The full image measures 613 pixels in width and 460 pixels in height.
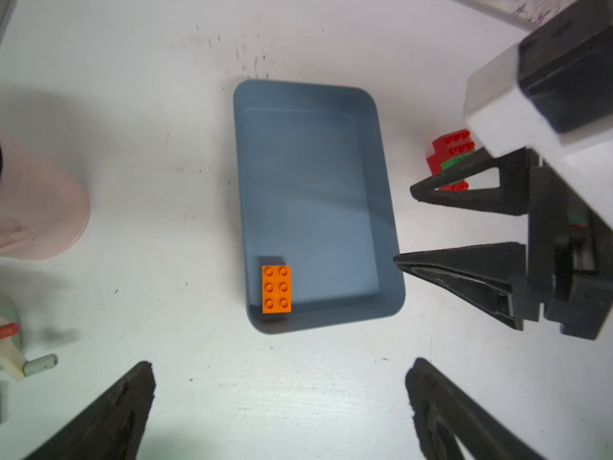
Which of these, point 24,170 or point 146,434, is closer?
point 24,170

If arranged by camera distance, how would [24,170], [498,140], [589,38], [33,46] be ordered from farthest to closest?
[33,46]
[24,170]
[498,140]
[589,38]

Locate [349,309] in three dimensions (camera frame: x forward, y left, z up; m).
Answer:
(0.328, -0.051, -0.092)

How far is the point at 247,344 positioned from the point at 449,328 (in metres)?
0.272

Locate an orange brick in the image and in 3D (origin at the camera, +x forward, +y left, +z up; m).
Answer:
(276, 288), at (0.282, 0.034, -0.060)

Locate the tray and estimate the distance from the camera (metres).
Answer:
[317,100], 0.339 metres

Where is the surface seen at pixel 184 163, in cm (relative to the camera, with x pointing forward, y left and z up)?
(29.4, 14.7, 7.4)

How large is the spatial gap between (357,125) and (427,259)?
244 mm

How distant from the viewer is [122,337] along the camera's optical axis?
0.811ft

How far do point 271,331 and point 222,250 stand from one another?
102 mm

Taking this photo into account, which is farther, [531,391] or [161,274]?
[531,391]

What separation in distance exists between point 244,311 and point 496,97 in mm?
269

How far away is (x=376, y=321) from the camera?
34.0 cm

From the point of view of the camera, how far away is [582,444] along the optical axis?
1.340 ft

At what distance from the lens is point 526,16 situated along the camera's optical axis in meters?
0.586

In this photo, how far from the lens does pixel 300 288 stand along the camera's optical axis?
12.33 inches

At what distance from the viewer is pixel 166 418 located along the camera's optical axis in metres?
0.249

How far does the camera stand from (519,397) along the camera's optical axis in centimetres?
38.9

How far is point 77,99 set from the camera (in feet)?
0.881
